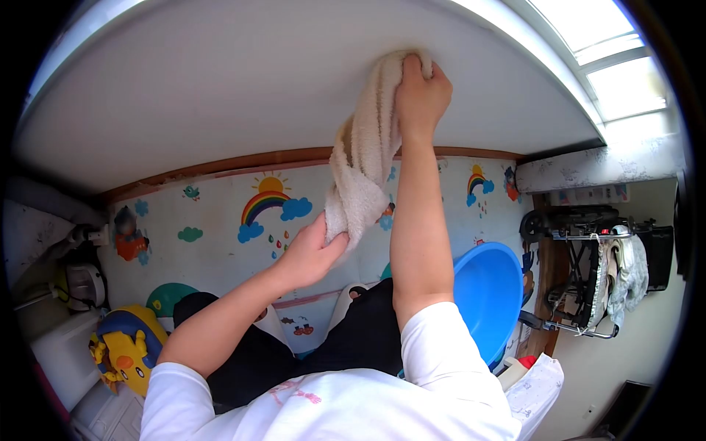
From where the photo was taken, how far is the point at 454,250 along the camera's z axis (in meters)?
0.830

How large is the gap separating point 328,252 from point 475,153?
84.4 cm

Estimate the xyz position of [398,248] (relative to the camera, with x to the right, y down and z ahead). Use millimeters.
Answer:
(66, 33, 295)

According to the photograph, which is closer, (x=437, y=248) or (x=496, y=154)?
(x=437, y=248)

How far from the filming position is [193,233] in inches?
22.17

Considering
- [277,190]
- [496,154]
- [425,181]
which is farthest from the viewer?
[496,154]

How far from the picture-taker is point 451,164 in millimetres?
813

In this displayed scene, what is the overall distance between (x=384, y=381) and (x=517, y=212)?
1180 millimetres

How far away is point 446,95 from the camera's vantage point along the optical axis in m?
0.219

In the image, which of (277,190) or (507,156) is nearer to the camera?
(277,190)

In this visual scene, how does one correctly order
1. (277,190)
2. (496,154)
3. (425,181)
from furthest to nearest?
(496,154)
(277,190)
(425,181)

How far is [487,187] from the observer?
899 millimetres

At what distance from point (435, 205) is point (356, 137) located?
0.134 meters

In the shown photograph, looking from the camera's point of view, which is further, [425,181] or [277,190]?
[277,190]

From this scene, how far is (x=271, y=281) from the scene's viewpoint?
0.836 ft

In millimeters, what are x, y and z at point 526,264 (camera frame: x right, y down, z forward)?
(1040, 234, 999)

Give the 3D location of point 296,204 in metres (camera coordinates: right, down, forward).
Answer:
(-0.154, -0.058, 0.653)

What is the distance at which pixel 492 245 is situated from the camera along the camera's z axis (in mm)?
663

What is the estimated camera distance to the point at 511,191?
95.1 cm

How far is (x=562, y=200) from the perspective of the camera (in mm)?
1020

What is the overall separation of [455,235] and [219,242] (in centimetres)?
84.3

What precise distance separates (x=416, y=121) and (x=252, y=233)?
21.15 inches

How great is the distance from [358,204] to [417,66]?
7.55 inches
